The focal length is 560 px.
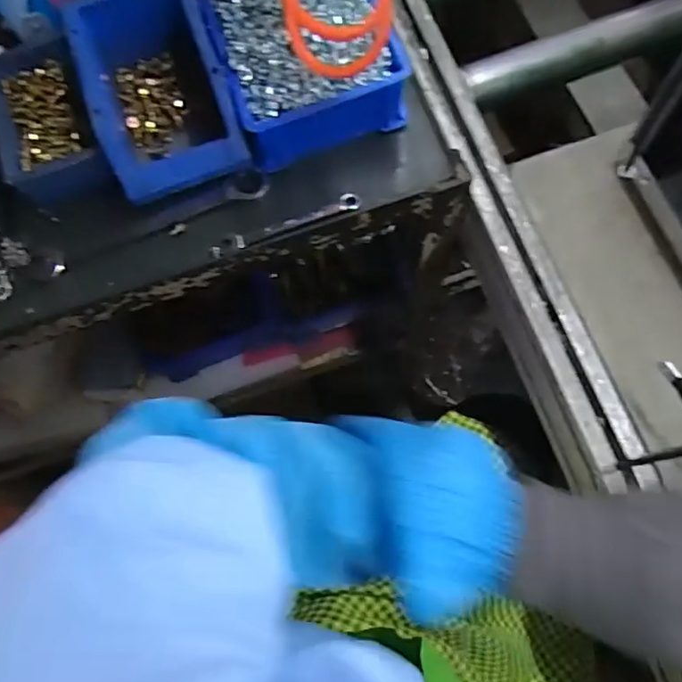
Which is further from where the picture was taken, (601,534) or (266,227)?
(266,227)

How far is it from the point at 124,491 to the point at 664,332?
0.436 metres

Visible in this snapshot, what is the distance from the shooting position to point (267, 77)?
48.0cm

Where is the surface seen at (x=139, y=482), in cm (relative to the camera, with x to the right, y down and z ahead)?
(-8.3, 5.9, 22.5)

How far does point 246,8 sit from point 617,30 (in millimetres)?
360

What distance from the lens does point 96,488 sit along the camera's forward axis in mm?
211

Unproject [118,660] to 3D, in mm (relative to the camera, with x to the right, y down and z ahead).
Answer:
(-60, 86, 144)

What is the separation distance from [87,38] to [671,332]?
55.9cm

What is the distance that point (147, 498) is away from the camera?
0.218 m

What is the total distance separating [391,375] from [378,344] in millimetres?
325

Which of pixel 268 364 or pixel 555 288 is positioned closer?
pixel 555 288

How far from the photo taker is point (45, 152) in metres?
0.524

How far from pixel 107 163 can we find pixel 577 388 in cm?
43.7

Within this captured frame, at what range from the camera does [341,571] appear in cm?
29.0

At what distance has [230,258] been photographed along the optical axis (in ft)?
1.629

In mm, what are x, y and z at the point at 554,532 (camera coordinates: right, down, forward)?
(103, 92, 264)

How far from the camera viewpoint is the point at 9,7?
531 mm

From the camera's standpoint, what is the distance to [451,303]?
1033 millimetres

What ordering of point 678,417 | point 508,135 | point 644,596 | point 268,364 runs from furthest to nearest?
point 508,135 > point 268,364 > point 678,417 > point 644,596

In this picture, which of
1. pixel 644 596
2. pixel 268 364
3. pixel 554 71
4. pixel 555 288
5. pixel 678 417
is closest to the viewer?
pixel 644 596

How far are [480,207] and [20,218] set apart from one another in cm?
43.4

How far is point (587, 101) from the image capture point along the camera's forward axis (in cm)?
83.5
